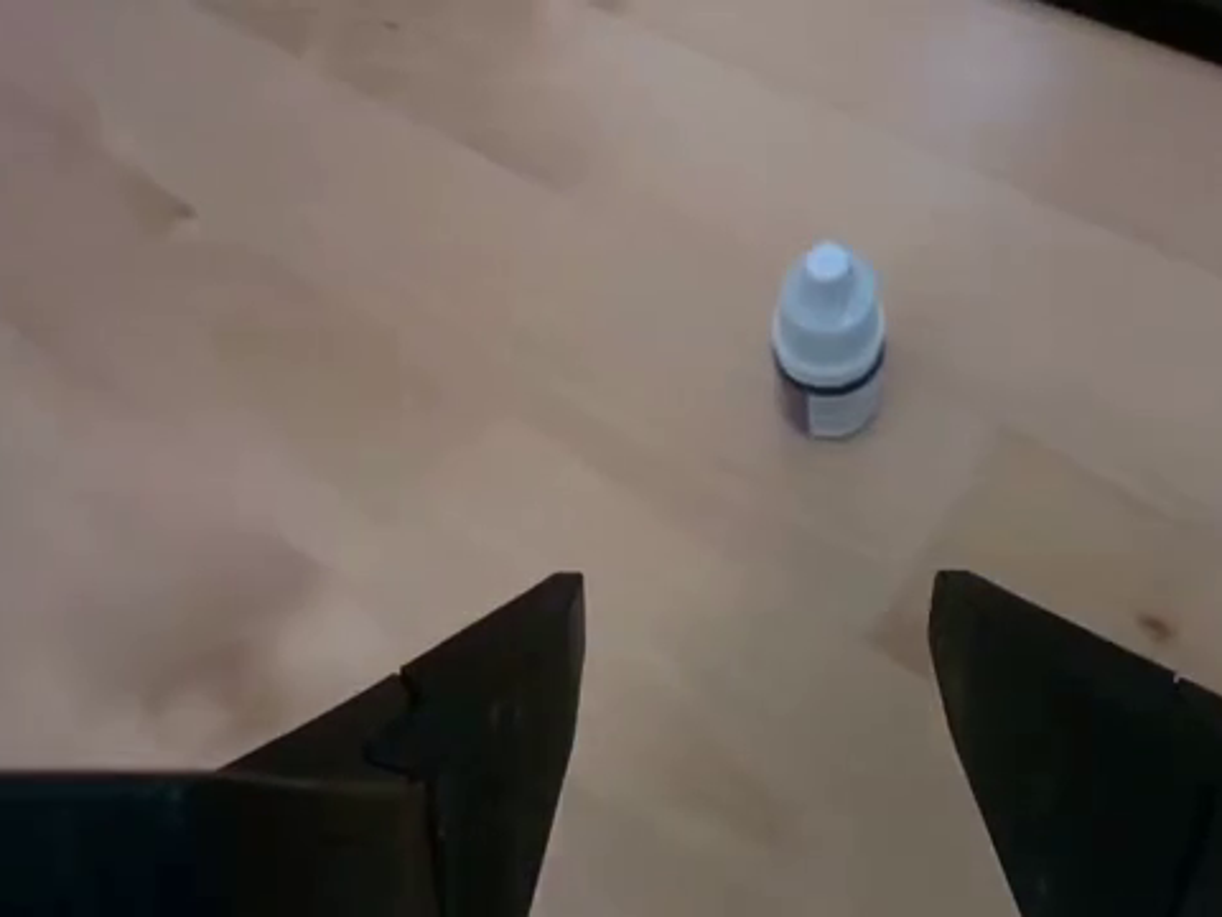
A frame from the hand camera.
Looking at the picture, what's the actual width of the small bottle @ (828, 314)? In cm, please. 1.8 cm.
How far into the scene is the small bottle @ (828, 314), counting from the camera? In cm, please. 12.2 cm.
